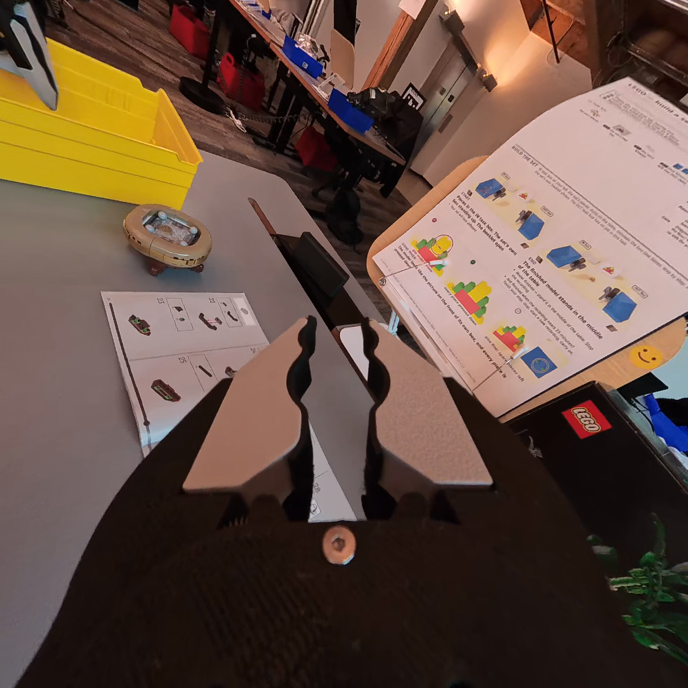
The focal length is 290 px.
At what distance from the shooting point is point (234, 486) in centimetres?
6.3

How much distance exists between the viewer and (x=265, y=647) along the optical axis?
4.0 centimetres

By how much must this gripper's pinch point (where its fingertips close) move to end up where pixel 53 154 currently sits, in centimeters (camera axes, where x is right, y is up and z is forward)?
(-34.8, 21.5, 19.4)

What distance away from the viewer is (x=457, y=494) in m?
0.062

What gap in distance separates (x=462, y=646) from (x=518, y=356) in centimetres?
36.1

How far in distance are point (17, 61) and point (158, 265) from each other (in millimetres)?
269

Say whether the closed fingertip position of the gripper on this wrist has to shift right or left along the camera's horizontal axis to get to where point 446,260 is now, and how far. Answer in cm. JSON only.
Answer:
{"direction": "right", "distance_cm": 14.4}

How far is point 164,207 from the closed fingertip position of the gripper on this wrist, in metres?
0.385

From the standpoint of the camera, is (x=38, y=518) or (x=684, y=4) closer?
(x=38, y=518)

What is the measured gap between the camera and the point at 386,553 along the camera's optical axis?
0.161 feet

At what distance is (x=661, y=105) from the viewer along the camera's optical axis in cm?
36.6

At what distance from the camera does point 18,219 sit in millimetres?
332

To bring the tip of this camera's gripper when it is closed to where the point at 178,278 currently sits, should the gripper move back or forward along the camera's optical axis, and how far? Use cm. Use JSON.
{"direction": "forward", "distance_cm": 25.3}

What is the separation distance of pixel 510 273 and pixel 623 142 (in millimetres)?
191

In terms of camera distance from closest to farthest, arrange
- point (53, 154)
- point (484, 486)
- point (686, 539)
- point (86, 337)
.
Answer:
point (484, 486) → point (686, 539) → point (86, 337) → point (53, 154)

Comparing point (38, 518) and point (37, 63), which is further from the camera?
point (37, 63)

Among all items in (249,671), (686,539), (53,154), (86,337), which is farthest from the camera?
(53,154)

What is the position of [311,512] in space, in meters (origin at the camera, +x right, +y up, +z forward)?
(-0.035, -0.182, 0.311)

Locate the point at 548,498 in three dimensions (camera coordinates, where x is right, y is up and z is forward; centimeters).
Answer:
(4.3, -3.3, 6.1)

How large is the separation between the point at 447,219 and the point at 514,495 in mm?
420

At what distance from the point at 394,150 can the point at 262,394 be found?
283.7cm

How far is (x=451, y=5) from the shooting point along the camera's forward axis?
443.0 centimetres

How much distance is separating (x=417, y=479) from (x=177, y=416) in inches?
11.50

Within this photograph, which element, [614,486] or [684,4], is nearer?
[614,486]

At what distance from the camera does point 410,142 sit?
2623 mm

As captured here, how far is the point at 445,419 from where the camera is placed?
0.079m

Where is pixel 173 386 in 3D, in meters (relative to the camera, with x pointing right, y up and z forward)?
(-0.182, -0.045, 0.308)
